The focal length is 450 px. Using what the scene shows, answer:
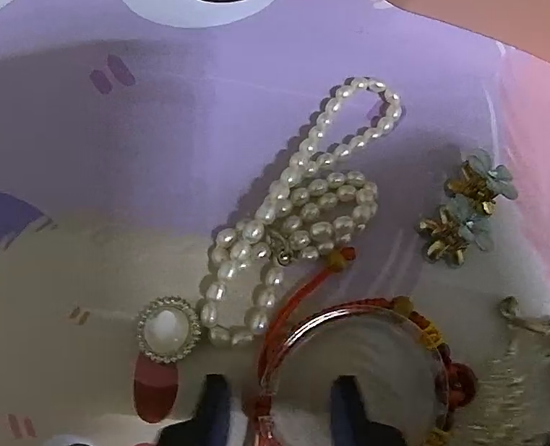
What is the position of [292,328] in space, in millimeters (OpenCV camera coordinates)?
(5, 31, 127)

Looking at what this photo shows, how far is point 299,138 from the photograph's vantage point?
14.0 cm

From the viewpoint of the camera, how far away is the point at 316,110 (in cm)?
14.2

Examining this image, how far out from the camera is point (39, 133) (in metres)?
0.132

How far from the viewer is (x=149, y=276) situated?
0.127m

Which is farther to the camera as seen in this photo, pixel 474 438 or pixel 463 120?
pixel 463 120

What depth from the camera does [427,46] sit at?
6.00 inches

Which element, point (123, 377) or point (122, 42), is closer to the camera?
point (123, 377)

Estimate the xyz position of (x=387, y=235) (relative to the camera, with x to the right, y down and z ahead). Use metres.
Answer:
(0.035, 0.004, 0.136)

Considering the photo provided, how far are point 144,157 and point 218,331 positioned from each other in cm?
5.8

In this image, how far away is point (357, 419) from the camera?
94 millimetres

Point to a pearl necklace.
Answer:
(313, 208)

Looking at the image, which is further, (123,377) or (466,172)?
(466,172)

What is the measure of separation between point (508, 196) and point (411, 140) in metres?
0.041

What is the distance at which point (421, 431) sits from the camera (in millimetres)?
125

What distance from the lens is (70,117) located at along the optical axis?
5.29 inches

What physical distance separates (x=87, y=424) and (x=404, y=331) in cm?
10.2

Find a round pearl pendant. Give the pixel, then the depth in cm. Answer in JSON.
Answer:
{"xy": [168, 326], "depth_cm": 12.4}

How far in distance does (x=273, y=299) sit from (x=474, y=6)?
0.428 ft
